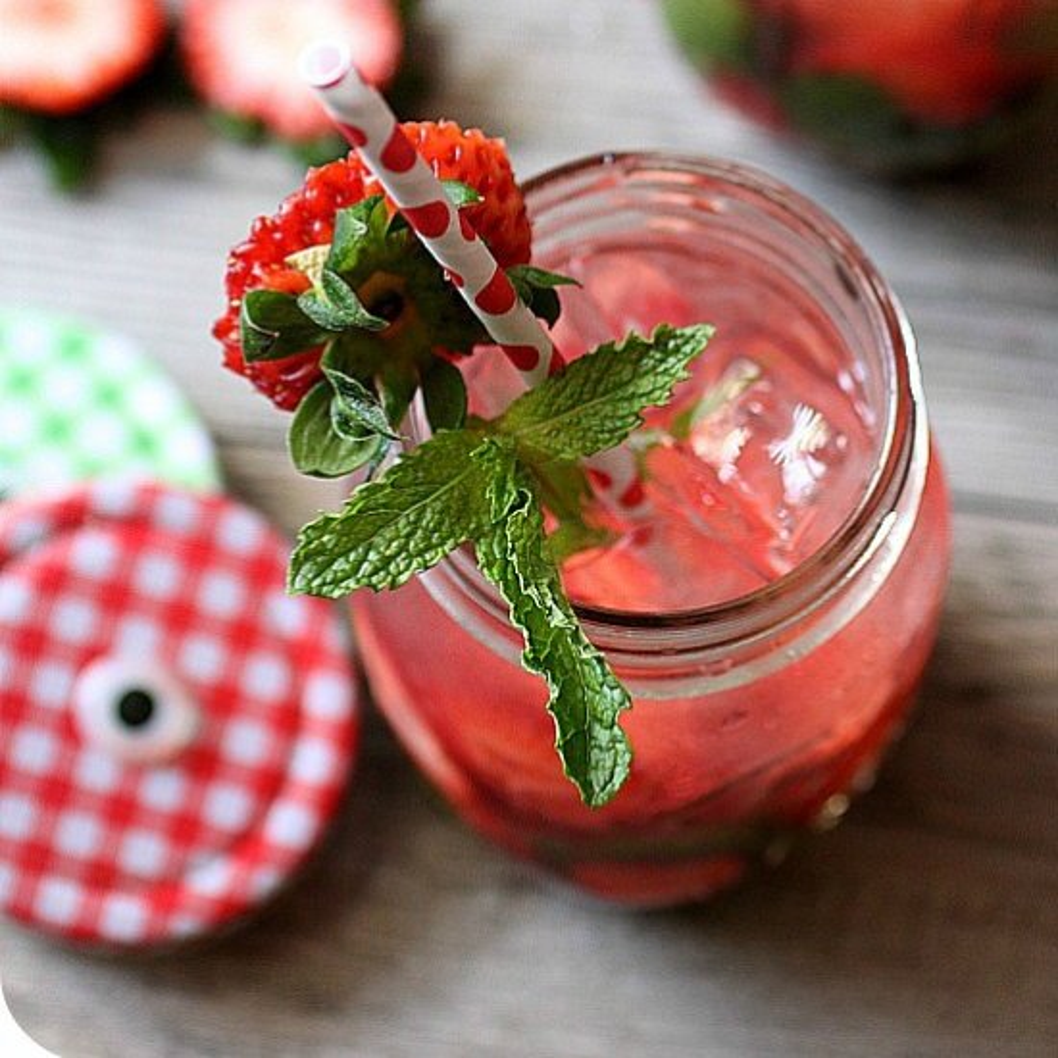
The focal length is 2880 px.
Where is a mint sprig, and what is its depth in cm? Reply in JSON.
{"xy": [512, 526], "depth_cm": 36.5}
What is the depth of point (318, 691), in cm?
49.1
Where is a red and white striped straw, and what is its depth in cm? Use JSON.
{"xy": [451, 241], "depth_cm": 34.7}
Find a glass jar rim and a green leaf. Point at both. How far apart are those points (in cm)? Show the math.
Glass jar rim: at (891, 451), depth ≈ 39.0 cm
Green leaf: at (560, 649), depth ≈ 36.3 cm
Gap across the image ≈ 5.2 cm
Depth gap = 39.0 - 36.3 = 2.7 cm
Distance = √(gap across the image² + depth gap²) = √(5.2² + 2.7²) = 5.9 cm
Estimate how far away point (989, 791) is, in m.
0.491
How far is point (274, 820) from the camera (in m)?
0.484
